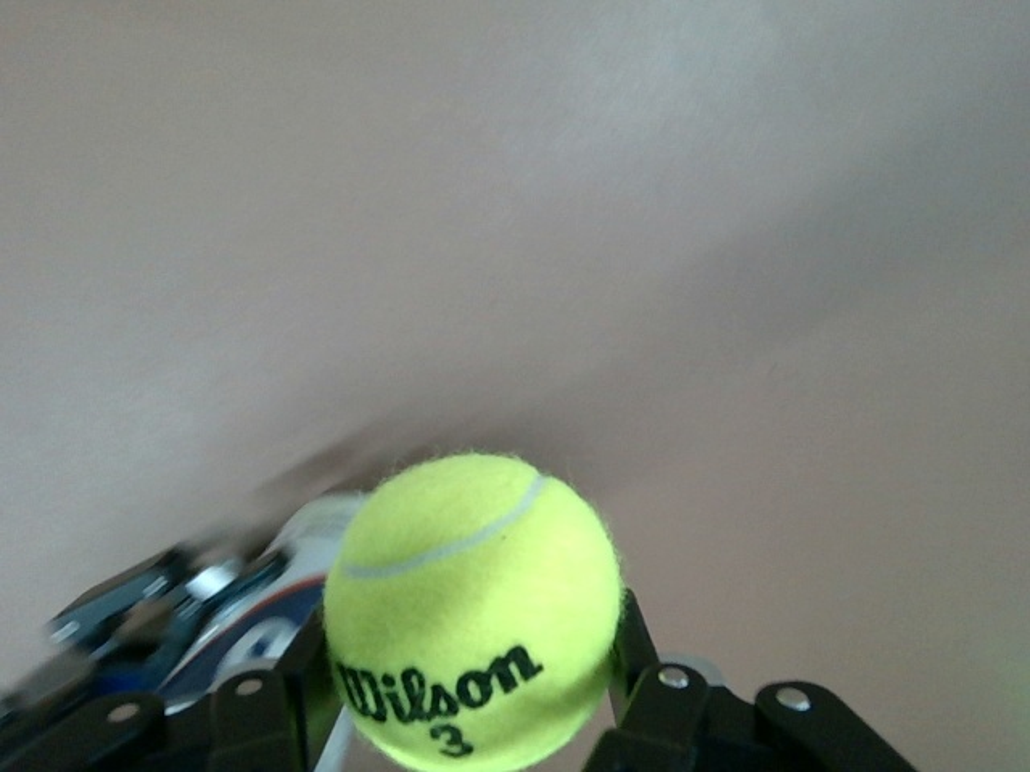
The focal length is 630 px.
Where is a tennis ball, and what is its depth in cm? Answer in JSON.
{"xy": [473, 586], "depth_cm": 11.5}
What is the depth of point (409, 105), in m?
0.352
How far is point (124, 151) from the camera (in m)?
0.352
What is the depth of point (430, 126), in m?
0.355
